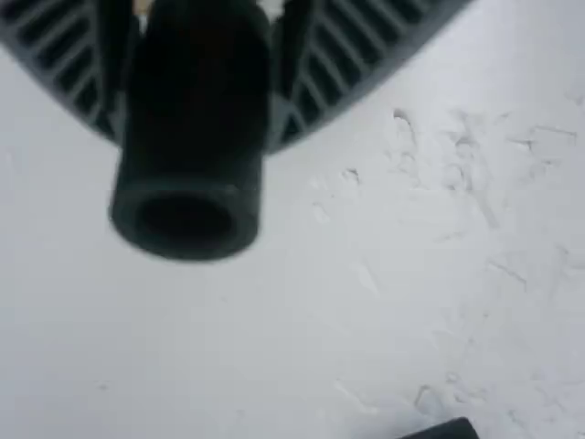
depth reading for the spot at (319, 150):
241 mm
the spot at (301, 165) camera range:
241 mm
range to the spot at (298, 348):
238 mm
